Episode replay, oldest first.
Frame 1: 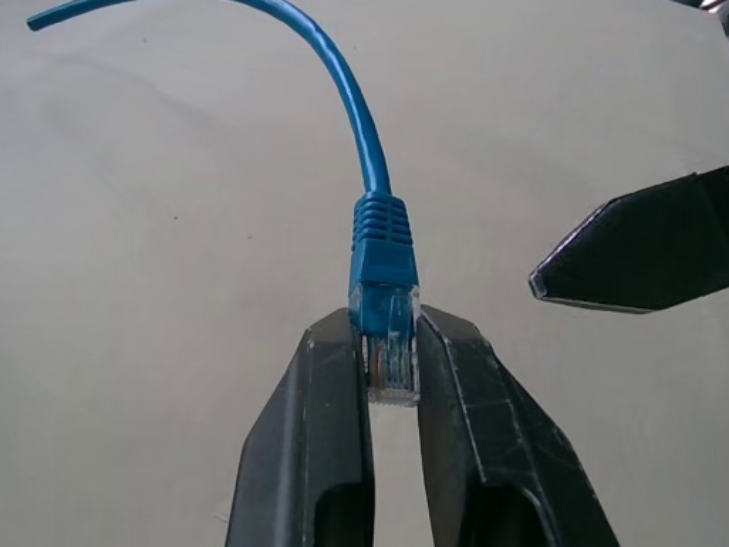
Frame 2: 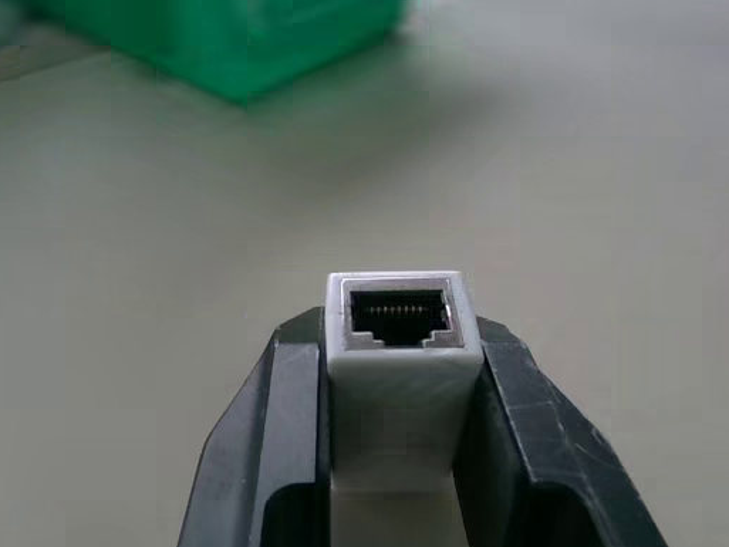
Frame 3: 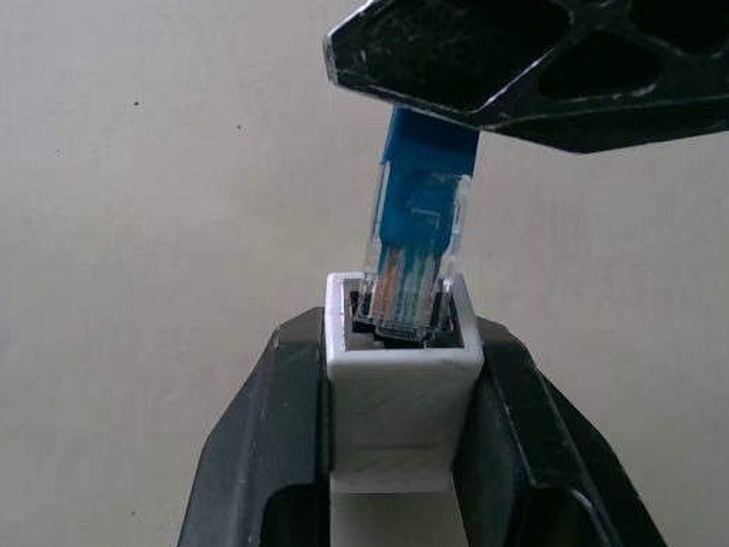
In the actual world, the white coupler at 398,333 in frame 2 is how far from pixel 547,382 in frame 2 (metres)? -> That's roughly 0.022 m.
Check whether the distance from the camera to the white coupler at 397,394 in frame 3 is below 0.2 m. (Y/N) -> Y
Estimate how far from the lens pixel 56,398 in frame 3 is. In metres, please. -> Close to 0.100 m.
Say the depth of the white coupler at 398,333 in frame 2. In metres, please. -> About 0.083 m from the camera.
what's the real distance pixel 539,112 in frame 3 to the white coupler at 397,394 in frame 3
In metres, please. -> I'd say 0.039 m.
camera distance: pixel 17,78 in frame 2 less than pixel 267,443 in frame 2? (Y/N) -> N
